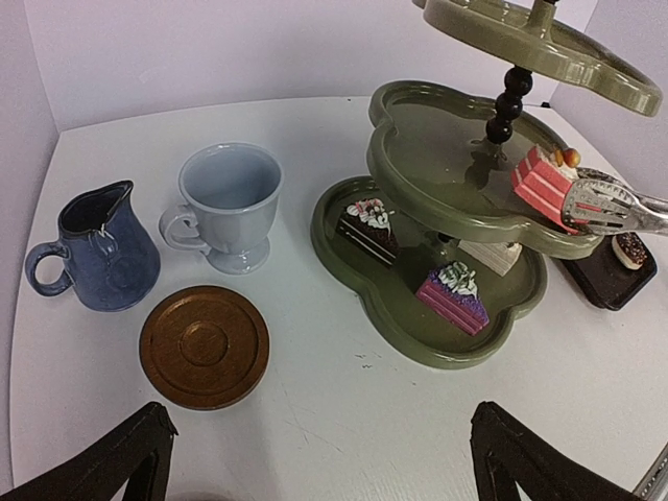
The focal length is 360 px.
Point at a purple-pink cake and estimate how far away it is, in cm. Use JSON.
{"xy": [454, 292], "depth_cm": 30.2}
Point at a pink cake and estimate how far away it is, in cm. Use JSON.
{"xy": [541, 183], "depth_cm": 20.3}
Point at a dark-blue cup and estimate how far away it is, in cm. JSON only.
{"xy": [99, 256], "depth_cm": 24.7}
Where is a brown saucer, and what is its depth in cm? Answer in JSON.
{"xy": [204, 346], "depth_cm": 27.3}
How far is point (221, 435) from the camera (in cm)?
23.5
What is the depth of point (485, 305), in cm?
33.9
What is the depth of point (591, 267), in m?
0.409
